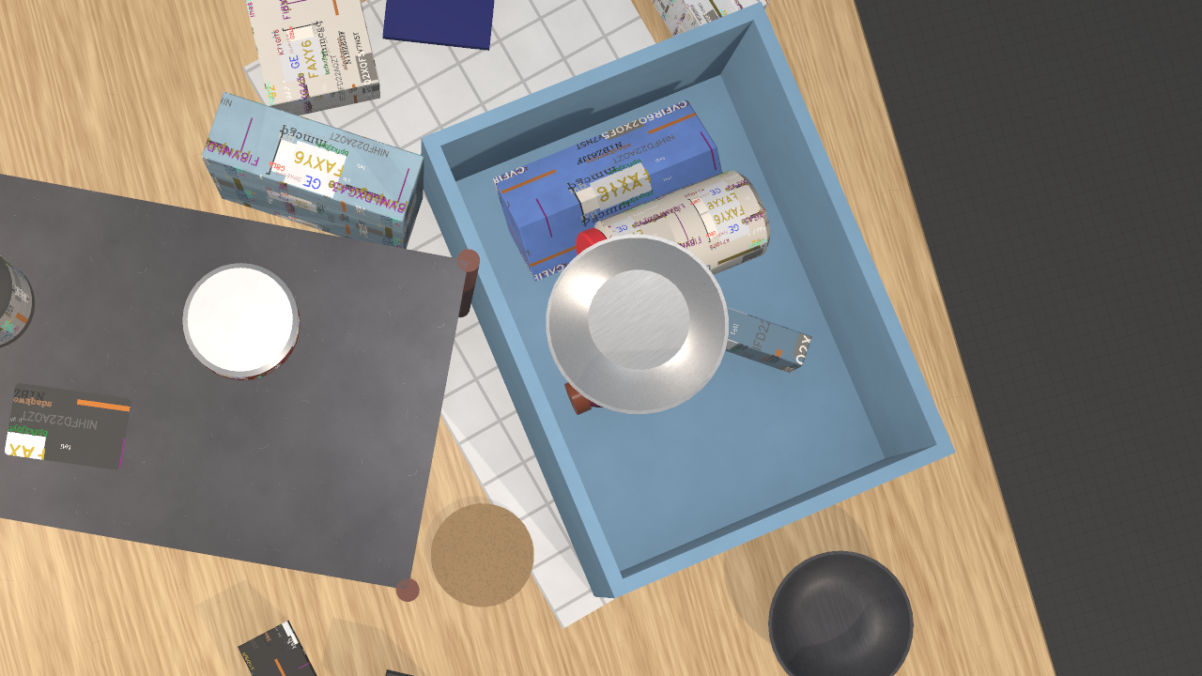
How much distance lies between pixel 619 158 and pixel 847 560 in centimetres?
40.7

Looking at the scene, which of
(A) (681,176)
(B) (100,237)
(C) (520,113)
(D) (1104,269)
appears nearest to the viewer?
(B) (100,237)

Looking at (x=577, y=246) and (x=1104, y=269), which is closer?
(x=577, y=246)

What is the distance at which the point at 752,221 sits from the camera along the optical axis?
2071mm

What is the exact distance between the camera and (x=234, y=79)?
2176 mm

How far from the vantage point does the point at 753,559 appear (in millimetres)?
2169

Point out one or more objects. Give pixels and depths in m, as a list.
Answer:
- coaster [482, 555]: 2.145 m
- plate [637, 324]: 2.041 m

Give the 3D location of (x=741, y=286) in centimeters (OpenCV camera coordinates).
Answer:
(12.6, -4.6, 218.8)

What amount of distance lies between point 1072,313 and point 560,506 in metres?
1.072

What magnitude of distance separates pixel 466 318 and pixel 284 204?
0.664 feet

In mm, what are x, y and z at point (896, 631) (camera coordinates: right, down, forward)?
(261, 259, 2151)

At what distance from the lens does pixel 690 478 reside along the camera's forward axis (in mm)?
2167

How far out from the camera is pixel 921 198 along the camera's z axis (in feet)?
9.766

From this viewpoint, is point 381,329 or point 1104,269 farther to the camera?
point 1104,269

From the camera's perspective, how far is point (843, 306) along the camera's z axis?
2097 millimetres

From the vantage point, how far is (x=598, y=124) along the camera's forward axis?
219.3 cm

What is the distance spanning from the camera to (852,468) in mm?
2180

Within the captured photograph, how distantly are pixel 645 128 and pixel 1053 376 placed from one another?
3.304ft
